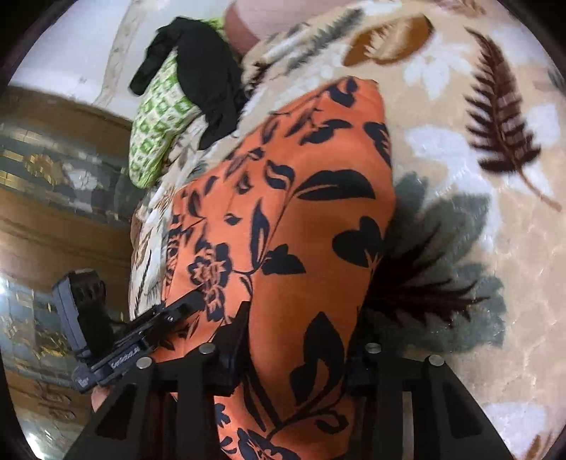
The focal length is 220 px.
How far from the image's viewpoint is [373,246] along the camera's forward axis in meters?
0.09

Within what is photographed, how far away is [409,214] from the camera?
4.73 inches

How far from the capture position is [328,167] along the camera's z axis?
0.10m

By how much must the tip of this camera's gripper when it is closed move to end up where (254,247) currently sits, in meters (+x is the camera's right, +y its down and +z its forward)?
(-0.021, -0.037, 0.001)

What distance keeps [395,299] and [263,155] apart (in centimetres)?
12.6

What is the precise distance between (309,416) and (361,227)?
87mm

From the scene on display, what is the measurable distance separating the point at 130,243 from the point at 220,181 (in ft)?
3.50

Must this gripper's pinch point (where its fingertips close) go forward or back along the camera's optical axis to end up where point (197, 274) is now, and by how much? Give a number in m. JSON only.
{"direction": "forward", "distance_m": 0.047}

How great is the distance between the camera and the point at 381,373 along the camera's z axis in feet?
0.20

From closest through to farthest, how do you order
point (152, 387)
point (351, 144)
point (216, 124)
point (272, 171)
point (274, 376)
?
point (152, 387) → point (274, 376) → point (351, 144) → point (272, 171) → point (216, 124)

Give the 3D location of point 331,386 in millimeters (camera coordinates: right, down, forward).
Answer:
(19, 58, 77)

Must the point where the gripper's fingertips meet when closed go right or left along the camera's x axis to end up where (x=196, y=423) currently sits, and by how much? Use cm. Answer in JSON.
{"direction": "left", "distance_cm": 2.7}

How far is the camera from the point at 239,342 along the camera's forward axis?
8.5 cm

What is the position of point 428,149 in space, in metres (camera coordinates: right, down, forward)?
(0.099, -0.069, 0.117)

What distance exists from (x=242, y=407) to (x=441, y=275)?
124 millimetres

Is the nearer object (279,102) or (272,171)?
(272,171)

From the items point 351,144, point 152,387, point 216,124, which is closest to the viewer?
point 152,387

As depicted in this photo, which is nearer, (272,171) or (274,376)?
(274,376)

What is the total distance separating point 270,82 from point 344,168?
12.72 inches

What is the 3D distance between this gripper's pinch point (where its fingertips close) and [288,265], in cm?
4.8

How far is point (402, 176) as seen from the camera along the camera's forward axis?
0.13 m

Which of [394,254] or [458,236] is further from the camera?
[394,254]

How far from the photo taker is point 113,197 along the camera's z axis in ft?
2.77

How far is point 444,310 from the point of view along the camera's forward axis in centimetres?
9.3

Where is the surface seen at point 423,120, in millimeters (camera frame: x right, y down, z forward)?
(106, -99, 121)

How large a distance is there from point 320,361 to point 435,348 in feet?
0.23

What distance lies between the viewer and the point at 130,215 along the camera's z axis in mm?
928
